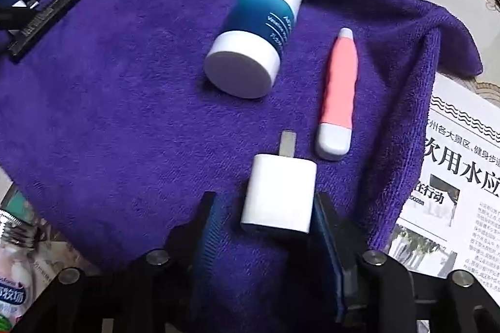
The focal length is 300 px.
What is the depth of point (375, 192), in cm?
11.6
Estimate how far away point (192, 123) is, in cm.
15.0
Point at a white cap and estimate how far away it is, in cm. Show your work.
Position in the image: (241, 64)
Opposite edges: (209, 51), (275, 77)
Span in pixels = √((275 − 209)² + (77 − 51)²) = 71 px
Physical span ≈ 3.3 cm
Distance = focal length × physical span ÷ span in pixels = 300 × 3.3 ÷ 71 = 13.9 cm
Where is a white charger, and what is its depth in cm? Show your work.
Position in the image: (282, 182)
Opposite edges: (250, 177), (315, 186)
Span in pixels = √((315 − 250)² + (186 − 177)²) = 66 px
Physical span ≈ 2.5 cm
Distance = focal length × physical span ÷ span in pixels = 300 × 2.5 ÷ 66 = 11.4 cm
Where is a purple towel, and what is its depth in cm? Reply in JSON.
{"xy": [109, 127], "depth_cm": 14.6}
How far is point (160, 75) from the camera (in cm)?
16.4
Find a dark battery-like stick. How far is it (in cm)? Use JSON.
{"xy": [65, 0], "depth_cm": 18.8}
